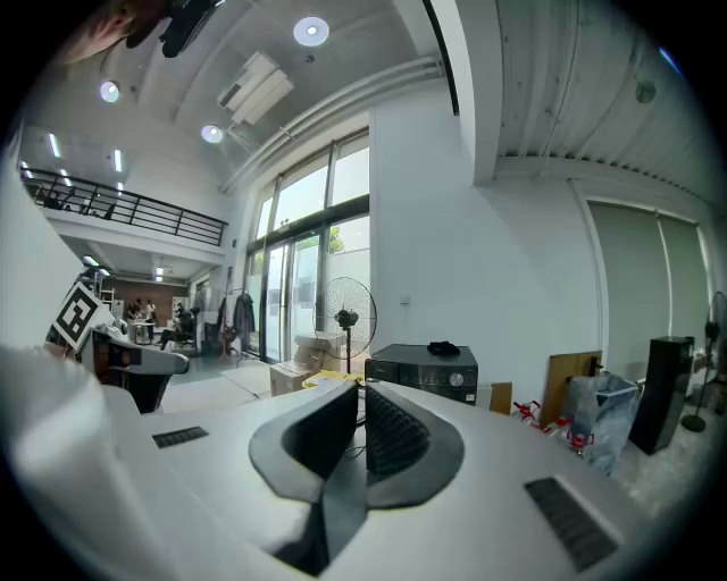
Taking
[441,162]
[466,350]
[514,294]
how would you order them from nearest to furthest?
1. [466,350]
2. [514,294]
3. [441,162]

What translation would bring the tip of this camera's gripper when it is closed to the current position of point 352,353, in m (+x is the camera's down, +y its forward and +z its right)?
(0.540, 1.597, -0.116)

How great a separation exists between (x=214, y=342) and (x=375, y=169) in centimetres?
468.2

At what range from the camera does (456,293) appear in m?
1.445

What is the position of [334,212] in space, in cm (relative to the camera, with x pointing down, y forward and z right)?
(-128.9, 248.1, -46.8)

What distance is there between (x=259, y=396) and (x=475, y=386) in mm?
2223

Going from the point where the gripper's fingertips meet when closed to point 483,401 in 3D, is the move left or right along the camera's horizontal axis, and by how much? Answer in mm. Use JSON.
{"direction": "right", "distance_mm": 901}

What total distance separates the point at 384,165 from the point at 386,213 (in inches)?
29.63

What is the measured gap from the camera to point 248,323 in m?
2.907

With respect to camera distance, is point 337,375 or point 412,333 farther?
point 412,333

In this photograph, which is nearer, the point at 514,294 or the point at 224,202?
the point at 514,294

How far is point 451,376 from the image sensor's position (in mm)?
719

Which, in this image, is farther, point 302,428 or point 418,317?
point 418,317

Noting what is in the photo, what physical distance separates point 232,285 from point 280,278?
1599 millimetres

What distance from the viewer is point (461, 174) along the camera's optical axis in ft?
4.743

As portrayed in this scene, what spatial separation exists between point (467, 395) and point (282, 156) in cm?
500.5

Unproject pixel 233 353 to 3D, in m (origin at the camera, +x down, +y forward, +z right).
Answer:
(1.326, 3.264, -3.012)

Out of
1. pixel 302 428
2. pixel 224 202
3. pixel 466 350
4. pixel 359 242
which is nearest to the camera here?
pixel 302 428

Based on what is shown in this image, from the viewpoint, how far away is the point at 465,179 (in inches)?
56.28

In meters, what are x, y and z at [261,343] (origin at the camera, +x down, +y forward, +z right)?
(0.956, 3.080, -2.065)

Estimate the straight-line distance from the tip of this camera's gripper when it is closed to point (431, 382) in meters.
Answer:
0.822

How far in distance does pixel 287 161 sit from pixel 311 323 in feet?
12.308

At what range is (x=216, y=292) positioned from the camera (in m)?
3.760

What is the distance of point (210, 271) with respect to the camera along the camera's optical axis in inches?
176.78

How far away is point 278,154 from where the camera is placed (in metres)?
3.115

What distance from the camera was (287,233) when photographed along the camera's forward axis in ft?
9.727

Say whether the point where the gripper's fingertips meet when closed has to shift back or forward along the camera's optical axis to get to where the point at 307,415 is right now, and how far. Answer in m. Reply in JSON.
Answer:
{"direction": "back", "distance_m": 0.039}
